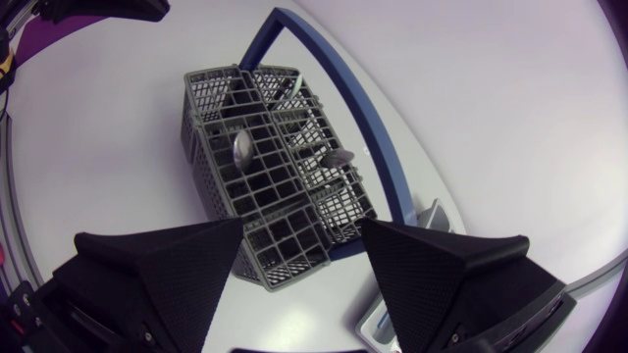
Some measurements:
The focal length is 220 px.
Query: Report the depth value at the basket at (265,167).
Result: 19.3 centimetres
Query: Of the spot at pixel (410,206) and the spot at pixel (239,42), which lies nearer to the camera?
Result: The spot at pixel (410,206)
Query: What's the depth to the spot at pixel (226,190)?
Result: 16.2 centimetres
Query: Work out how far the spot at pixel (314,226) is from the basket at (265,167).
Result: 6.8 centimetres
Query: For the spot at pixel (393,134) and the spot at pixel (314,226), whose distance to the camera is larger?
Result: The spot at pixel (393,134)
